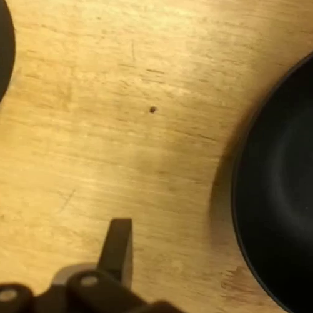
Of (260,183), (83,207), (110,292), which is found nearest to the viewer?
(110,292)

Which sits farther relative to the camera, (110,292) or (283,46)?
(283,46)

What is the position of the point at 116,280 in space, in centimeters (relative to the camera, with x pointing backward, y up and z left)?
(-11.4, -3.1, 1.0)

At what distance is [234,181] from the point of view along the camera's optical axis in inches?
9.64

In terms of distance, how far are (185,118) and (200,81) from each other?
0.025 meters

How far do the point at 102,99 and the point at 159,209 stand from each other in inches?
3.25

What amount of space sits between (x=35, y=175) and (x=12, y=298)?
0.698 ft

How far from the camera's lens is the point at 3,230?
31.9 centimetres

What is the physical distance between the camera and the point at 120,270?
12.5cm

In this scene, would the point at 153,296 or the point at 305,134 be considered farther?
the point at 153,296

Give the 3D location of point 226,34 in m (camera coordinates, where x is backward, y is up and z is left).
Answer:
(-0.289, 0.076, -0.044)

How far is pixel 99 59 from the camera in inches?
11.67

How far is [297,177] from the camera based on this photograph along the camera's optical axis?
295 mm

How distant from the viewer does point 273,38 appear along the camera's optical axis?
287 mm

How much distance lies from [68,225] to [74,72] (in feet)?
0.338

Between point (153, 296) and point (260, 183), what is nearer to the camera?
point (260, 183)

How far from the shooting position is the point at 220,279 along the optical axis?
314 millimetres

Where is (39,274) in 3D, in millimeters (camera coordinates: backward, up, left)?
(-322, -83, 83)

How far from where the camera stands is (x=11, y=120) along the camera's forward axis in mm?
307

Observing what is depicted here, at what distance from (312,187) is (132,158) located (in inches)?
4.70

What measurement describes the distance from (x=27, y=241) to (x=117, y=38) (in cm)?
15.1

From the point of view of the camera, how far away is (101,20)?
0.293 m

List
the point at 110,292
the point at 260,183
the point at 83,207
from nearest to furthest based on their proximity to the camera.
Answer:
the point at 110,292
the point at 260,183
the point at 83,207
